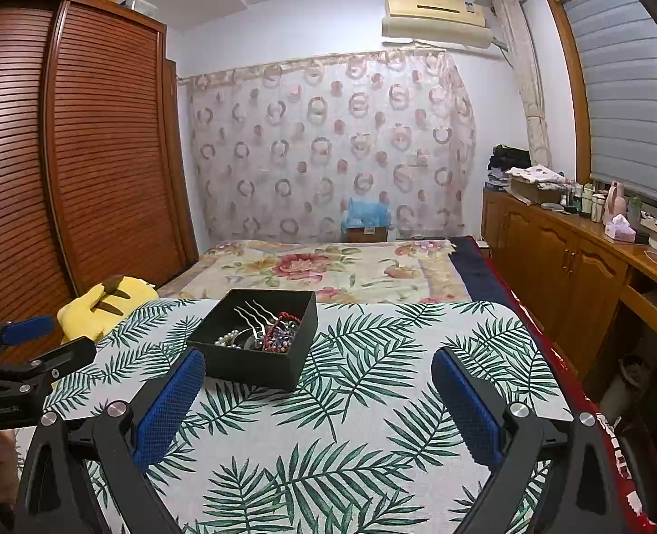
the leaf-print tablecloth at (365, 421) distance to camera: 24.0 cm
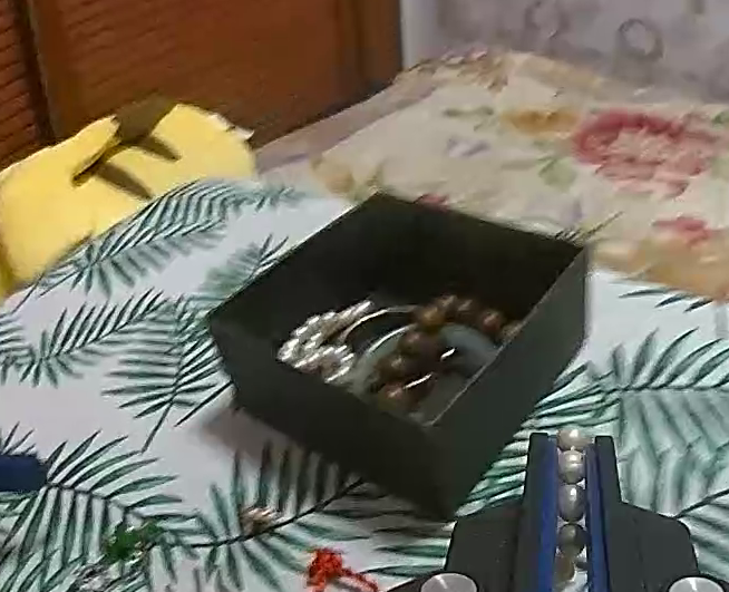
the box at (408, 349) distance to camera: 30.7 cm
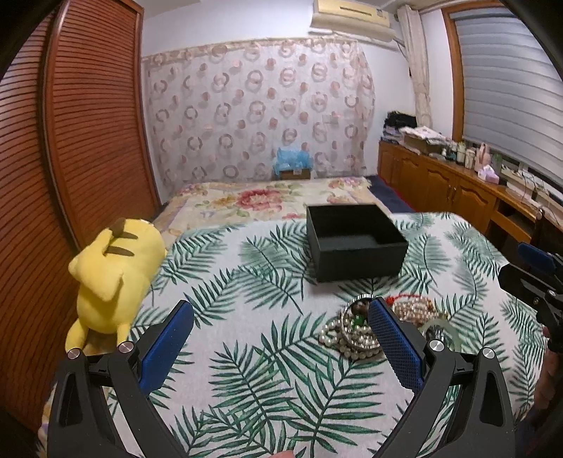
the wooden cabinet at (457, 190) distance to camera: 110.6 cm
